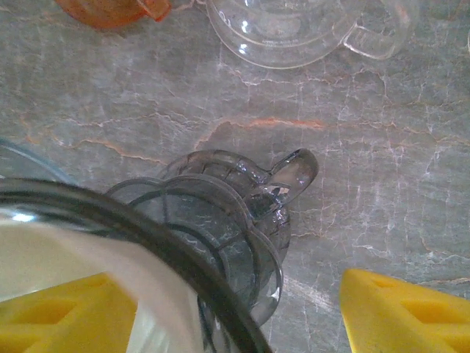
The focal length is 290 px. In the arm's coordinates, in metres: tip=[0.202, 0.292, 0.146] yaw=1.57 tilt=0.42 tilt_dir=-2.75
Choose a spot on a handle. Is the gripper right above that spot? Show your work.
Handle: at (363, 40)
Going straight down, the gripper lands at: (266, 209)
Error right in the image ≈ 0.067 m
Error up in the image ≈ 0.123 m
Image right, in the arm's axes = (cos(yaw), sin(yaw)) = (cos(1.57), sin(1.57)) = (0.001, 1.000)
Image up, in the arm's axes = (-sin(yaw), cos(yaw)) = (-1.000, 0.001)
Move = error right * image right + error up * image up = 0.067 * (0.001, 1.000) + 0.123 * (-1.000, 0.001) = (-0.123, 0.067) m
New position = tip + move = (0.202, 0.292) + (-0.123, 0.067) = (0.079, 0.359) m
Distance to move = sqrt((-0.123)^2 + 0.067^2) = 0.140 m
Lined up (within 0.02 m)? 0.140 >= 0.02, so no
